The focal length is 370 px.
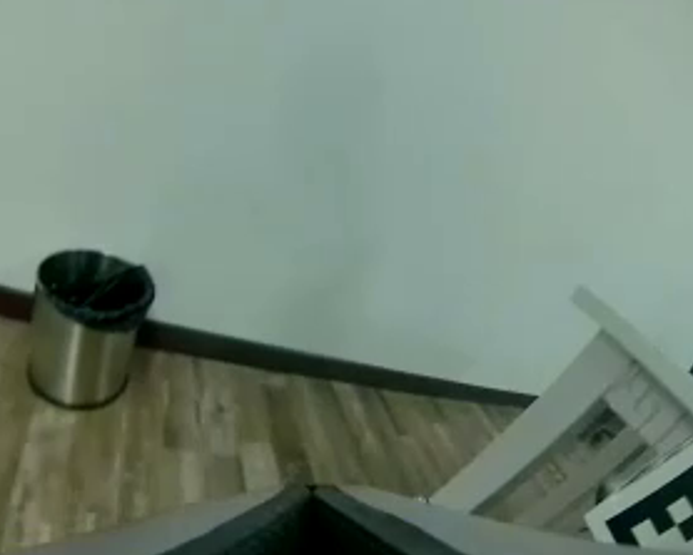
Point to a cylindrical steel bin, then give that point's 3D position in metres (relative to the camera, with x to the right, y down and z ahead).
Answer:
(86, 327), at (-0.499, 0.093, 0.619)

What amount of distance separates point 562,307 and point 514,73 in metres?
1.111

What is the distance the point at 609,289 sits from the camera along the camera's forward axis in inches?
68.61

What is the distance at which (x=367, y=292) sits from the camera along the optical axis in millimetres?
1184

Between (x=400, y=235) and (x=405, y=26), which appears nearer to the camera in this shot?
(x=405, y=26)

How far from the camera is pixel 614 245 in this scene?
155.4 centimetres

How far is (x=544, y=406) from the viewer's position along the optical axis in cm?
40.1

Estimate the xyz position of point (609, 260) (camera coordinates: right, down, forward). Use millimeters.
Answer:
(1230, -92, 1598)

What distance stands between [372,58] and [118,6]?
55.9cm

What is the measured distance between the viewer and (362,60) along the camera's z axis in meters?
0.815

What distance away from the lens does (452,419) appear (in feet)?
5.110

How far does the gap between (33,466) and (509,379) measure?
1.937 metres

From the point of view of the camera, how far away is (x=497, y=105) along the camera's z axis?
0.996 metres

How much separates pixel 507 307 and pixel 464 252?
409 mm

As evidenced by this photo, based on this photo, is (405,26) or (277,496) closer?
(277,496)

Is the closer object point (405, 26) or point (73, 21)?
point (73, 21)

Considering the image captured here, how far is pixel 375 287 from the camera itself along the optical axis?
3.889 feet

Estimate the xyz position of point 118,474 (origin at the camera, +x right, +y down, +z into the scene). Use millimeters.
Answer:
(-469, 410, 637)
